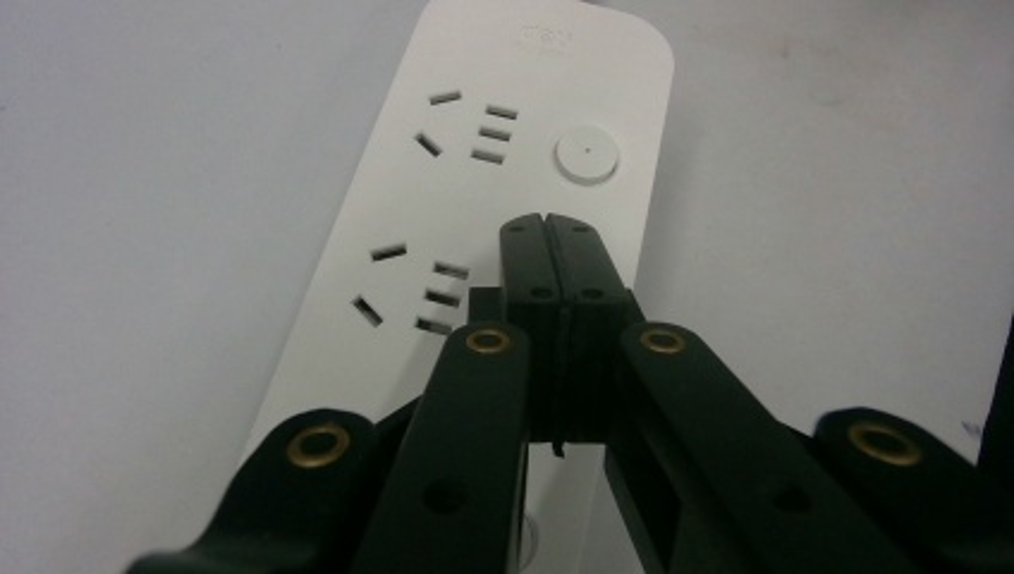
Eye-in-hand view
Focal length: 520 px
1. Hey, the place where the power strip seen at (479, 190) is: how would the round button seen at (587, 156) have to move to get there, in the camera's left/right, up/down and forward/back? Give it in mm. Count left and down and forward as positive.
(+25, +8, -1)
2. Please say whether the round button is too wide for gripper fingers that open to 30 mm. Yes or no?
no
